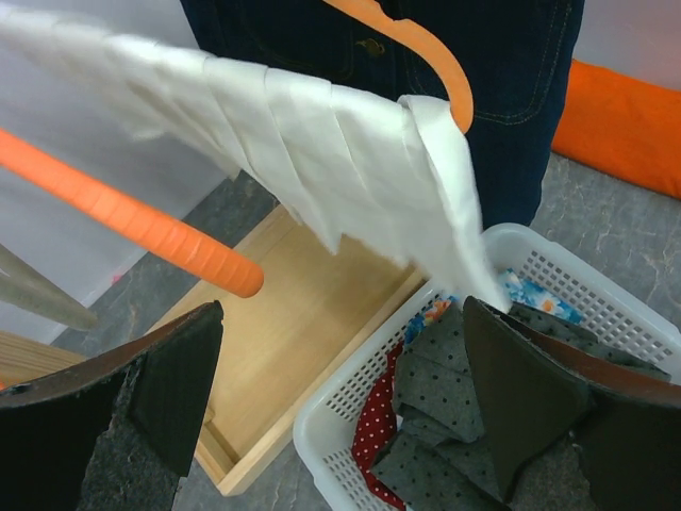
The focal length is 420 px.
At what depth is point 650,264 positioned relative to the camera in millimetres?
528

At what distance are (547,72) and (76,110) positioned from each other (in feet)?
1.740

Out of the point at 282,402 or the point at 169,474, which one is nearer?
the point at 169,474

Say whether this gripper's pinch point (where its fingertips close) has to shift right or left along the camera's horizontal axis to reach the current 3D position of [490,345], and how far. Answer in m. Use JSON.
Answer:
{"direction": "right", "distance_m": 0.043}

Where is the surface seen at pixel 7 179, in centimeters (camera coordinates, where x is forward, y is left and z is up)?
(50.1, 41.2, 9.5)

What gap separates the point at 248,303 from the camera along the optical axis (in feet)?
1.990

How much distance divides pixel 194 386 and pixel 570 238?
0.567 m

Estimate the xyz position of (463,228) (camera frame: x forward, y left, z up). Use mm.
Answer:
(268, -75, 18)

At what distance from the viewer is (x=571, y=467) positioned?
0.076 meters

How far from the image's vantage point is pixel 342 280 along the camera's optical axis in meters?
0.595

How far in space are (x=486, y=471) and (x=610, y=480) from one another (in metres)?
0.357

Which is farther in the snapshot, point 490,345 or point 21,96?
point 21,96

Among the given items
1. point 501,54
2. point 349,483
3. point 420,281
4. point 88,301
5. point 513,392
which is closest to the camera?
point 513,392

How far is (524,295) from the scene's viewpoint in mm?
468

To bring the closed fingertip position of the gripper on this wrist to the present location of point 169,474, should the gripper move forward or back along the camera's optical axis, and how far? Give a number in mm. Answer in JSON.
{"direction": "back", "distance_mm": 45}

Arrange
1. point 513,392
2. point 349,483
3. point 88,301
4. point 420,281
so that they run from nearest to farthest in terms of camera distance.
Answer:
point 513,392
point 349,483
point 420,281
point 88,301

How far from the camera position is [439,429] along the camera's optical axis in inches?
15.58

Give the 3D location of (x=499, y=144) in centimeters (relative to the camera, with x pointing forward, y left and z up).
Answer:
(38.6, -14.2, 10.5)

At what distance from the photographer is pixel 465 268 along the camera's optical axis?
29.1cm

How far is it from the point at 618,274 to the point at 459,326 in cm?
28.8

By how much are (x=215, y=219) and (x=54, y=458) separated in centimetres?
65.9

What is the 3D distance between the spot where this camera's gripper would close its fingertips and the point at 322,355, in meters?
0.420

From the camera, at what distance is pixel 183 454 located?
0.113 metres

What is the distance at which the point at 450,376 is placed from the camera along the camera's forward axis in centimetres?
37.9

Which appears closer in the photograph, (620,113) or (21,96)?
(21,96)

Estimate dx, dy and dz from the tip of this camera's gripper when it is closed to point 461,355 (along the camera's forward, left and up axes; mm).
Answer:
(231, -106, -71)

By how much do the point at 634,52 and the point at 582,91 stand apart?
92 millimetres
